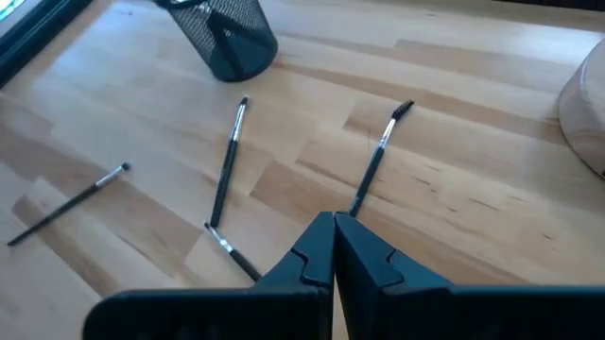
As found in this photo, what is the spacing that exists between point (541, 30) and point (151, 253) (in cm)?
38.8

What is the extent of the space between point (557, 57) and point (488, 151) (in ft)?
0.352

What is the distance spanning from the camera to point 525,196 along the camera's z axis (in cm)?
20.9

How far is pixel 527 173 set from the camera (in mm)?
216

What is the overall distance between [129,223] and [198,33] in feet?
0.610

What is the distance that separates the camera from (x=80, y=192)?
31.6 centimetres

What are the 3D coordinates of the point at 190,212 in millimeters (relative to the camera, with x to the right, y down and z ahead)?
(-104, 37, 271)

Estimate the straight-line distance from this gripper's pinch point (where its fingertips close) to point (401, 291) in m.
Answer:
0.054

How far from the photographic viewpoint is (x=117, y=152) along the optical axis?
329 mm

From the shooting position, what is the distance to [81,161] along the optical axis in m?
0.337

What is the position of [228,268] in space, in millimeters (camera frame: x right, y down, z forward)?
(-63, 76, 239)

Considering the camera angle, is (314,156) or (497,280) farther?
(314,156)

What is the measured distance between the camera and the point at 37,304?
268mm

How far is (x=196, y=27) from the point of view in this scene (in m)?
0.275

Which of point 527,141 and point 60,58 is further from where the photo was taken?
point 60,58

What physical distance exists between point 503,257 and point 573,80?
136mm

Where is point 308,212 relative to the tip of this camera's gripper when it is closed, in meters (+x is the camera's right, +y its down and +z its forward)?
(-0.011, 0.014, 0.134)

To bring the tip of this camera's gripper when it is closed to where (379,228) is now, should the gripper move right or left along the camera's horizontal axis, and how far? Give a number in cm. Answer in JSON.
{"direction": "right", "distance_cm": 4.1}

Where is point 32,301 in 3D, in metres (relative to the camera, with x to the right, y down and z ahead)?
(-0.244, 0.115, 0.270)

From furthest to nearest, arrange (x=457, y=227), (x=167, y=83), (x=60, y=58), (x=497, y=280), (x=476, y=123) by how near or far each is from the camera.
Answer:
1. (x=60, y=58)
2. (x=167, y=83)
3. (x=476, y=123)
4. (x=457, y=227)
5. (x=497, y=280)

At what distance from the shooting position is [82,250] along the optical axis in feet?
0.924

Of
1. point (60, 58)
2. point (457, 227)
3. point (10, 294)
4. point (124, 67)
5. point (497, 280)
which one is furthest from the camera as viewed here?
point (60, 58)

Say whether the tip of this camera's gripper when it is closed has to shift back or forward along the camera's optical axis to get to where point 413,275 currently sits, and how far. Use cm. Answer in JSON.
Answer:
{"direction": "back", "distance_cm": 4.6}

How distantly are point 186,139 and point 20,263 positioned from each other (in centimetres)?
19.6

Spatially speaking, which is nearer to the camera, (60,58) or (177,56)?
(177,56)

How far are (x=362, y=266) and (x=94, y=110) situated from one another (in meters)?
0.419

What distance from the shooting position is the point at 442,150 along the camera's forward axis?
0.782 ft
